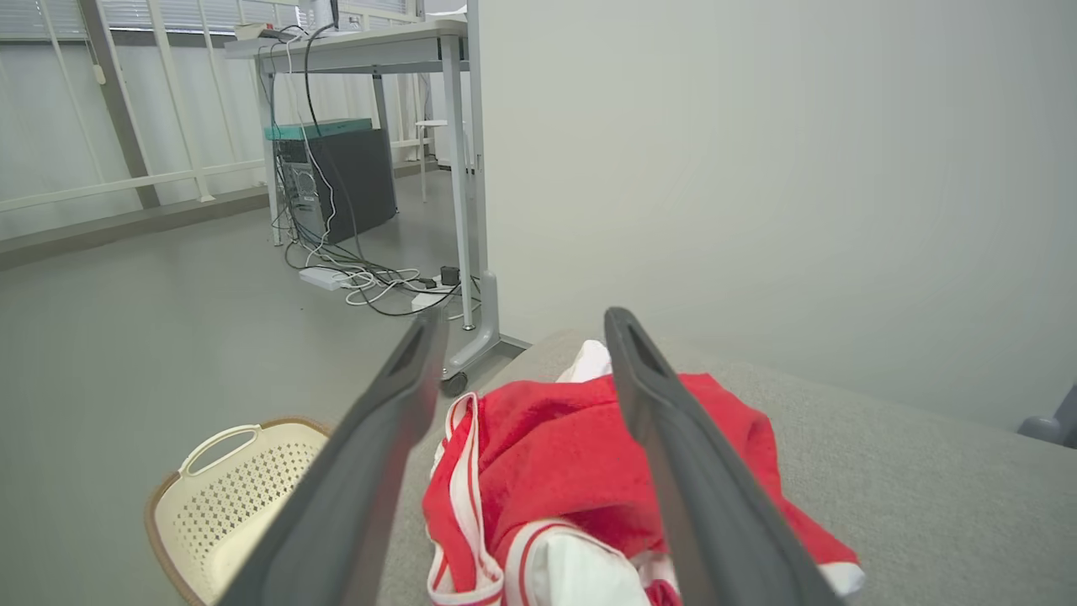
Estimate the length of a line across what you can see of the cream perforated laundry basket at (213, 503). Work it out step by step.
True span: about 25.7 cm
Edges: (166, 574), (271, 420)
Span in pixels = sqrt((271 - 166)^2 + (574 - 420)^2) = 186 px
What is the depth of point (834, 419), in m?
0.359
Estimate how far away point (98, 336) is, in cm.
125.5
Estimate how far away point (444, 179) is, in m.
2.998
